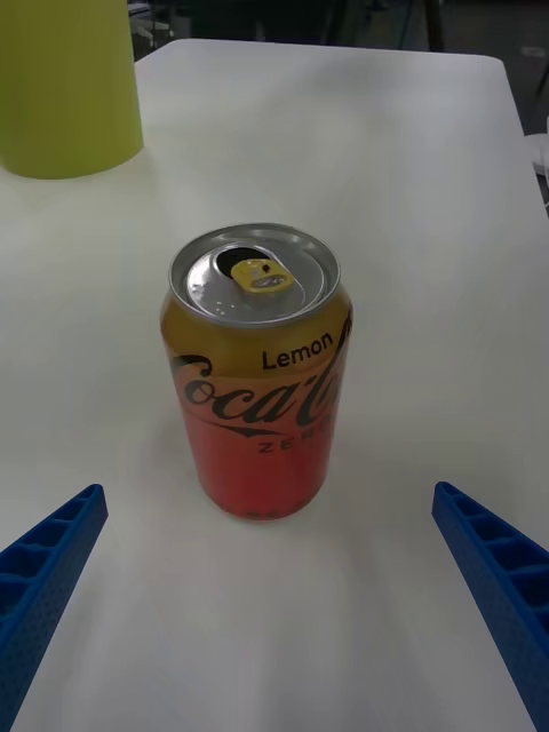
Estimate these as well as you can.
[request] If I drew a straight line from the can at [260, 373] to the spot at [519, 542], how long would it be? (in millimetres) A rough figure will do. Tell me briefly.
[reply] About 80 millimeters.
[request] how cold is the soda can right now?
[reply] i can't tell its temperature from a photo.
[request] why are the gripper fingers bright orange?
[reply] they're not orange, the gripper fingers are blue.
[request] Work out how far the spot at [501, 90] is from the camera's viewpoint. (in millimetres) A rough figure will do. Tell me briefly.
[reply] Roughly 640 millimeters.
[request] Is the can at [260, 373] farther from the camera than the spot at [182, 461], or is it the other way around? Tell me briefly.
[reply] The spot at [182, 461] is the more distant one.
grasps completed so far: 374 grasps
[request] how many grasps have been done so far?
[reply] 374 grasps
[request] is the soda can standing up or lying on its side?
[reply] it's standing upright on the table.
